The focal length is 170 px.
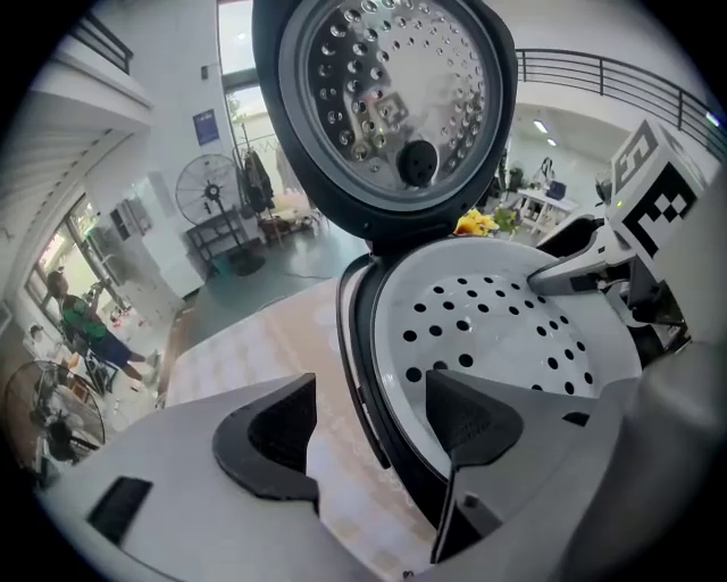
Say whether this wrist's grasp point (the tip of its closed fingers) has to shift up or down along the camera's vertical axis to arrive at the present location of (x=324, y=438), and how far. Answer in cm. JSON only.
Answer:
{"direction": "down", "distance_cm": 16.4}

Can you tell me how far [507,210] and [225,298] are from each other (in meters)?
2.327

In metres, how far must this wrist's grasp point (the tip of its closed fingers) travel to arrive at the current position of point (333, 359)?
0.212

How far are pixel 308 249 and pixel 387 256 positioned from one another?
219.4 centimetres

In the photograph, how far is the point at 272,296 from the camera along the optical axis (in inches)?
59.98

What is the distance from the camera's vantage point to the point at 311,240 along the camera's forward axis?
2.307 metres

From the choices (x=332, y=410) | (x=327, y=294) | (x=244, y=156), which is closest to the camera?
(x=332, y=410)

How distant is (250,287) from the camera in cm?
165.0

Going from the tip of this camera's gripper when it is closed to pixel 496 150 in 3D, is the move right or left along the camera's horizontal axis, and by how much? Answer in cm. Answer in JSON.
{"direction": "right", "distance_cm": 14.6}

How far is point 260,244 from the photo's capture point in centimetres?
237.9

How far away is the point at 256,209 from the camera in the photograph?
2058mm

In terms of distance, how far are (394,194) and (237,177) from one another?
2.848m

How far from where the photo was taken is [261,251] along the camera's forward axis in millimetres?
2210

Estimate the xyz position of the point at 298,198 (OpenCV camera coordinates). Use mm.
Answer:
(-1180, -1507, 2527)

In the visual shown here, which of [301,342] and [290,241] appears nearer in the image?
[301,342]

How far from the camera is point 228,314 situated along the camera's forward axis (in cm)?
137.8

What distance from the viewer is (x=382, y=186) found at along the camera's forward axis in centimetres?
14.0

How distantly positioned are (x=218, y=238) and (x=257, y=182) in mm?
979

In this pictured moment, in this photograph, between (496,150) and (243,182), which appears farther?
(243,182)

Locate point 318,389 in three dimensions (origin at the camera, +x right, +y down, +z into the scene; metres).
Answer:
(-0.085, 0.166, 0.257)

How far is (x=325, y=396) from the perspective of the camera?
248 millimetres

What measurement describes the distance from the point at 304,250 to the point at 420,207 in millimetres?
2169

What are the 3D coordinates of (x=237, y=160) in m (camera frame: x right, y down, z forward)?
(-1.795, -1.758, 1.673)

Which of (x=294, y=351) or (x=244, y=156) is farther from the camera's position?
(x=244, y=156)

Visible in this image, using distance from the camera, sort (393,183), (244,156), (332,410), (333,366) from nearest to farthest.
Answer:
(393,183) < (332,410) < (333,366) < (244,156)

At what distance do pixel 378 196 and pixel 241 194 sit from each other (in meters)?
2.827

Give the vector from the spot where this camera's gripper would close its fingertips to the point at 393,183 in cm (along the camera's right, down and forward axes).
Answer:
(1.4, -15.2, 3.4)
